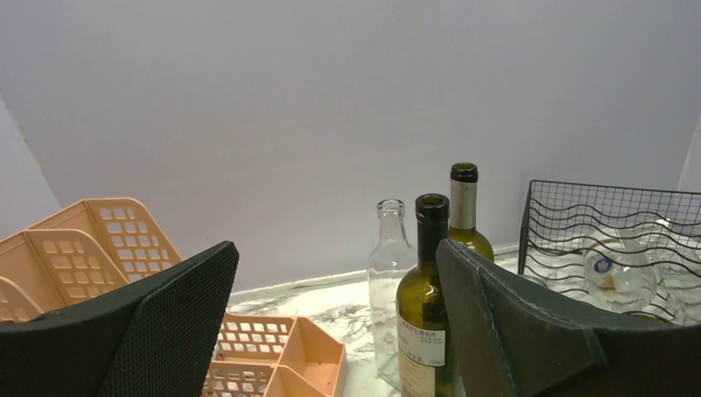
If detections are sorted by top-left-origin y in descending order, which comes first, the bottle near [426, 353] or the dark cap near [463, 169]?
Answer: the bottle
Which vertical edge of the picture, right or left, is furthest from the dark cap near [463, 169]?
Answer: left
